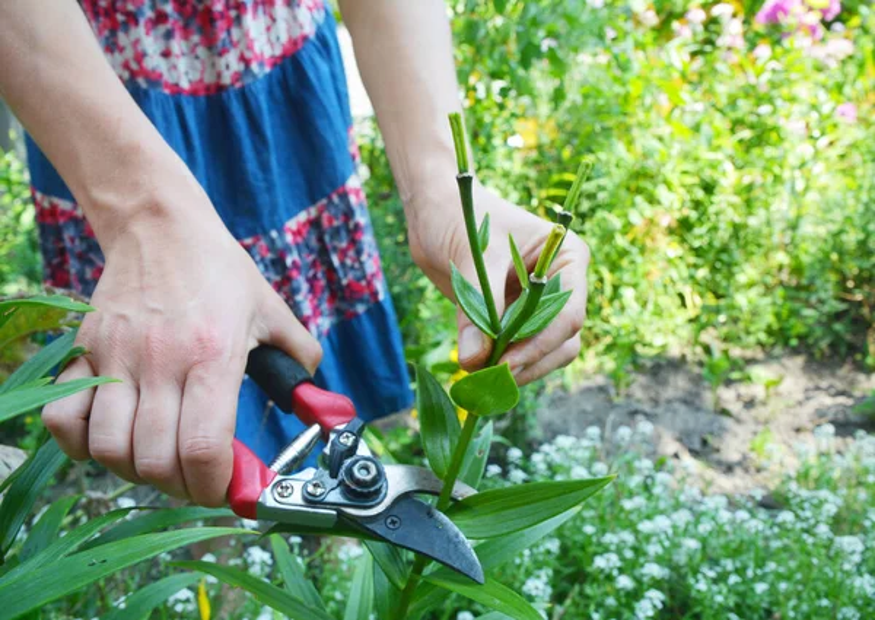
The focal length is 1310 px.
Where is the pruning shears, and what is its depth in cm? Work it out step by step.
Position in the image: (341, 474)
Edge pixels: (248, 372), (481, 574)
Size in the image = sqrt((481 - 248)**2 + (574 - 372)**2) = 308 px
True size ~ 13.0 cm
Depth = focal length * true size / size in the image = 1310 * 13.0 / 308 = 55.3 cm
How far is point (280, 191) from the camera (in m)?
0.806
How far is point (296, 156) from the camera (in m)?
0.822
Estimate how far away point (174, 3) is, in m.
0.747
